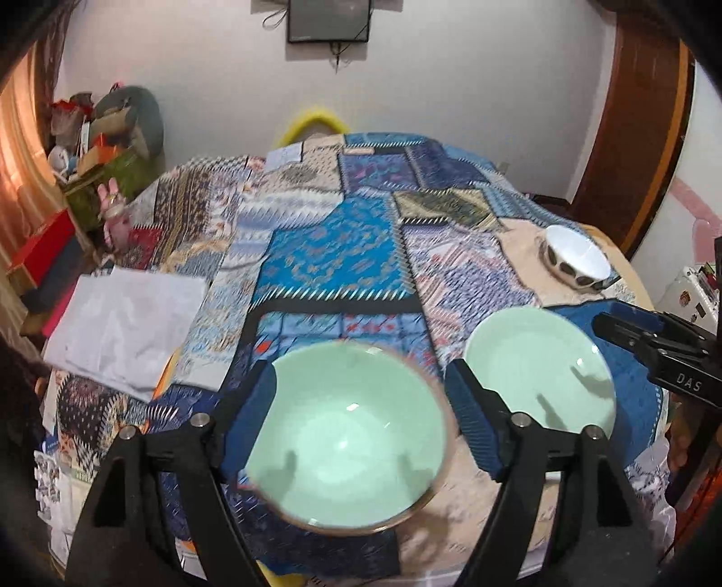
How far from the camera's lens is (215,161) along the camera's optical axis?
2.410ft

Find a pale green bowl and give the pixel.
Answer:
[347,446]

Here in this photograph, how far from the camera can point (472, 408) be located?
83mm

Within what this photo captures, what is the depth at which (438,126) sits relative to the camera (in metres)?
1.401

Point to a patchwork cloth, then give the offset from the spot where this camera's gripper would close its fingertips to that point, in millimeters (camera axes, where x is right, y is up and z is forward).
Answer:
[342,252], offset (-27, 92, 267)

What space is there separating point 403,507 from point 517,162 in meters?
2.151

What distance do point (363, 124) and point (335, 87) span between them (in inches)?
10.72

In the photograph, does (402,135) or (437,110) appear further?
(437,110)

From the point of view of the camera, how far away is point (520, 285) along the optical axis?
1.167 feet

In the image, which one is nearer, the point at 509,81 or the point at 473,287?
the point at 473,287

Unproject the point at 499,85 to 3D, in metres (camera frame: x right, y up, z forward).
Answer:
(0.848, 1.270, 1.190)

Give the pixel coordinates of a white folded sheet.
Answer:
[121,325]

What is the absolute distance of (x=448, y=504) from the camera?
165mm

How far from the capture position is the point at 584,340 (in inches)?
9.73

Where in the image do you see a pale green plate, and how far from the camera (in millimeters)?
[541, 375], 242 millimeters

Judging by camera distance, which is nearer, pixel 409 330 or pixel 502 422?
pixel 502 422

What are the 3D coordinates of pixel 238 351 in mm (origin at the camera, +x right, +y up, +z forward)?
(-139, -68, 286)

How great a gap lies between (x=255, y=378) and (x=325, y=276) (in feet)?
0.891

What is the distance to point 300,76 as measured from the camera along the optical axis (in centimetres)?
107.7

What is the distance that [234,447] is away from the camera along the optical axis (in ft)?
0.220

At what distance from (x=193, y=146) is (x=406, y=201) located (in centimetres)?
140.8

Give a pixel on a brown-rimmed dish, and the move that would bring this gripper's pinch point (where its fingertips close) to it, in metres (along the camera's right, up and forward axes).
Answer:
[447, 444], offset (0.060, -0.072, 0.035)
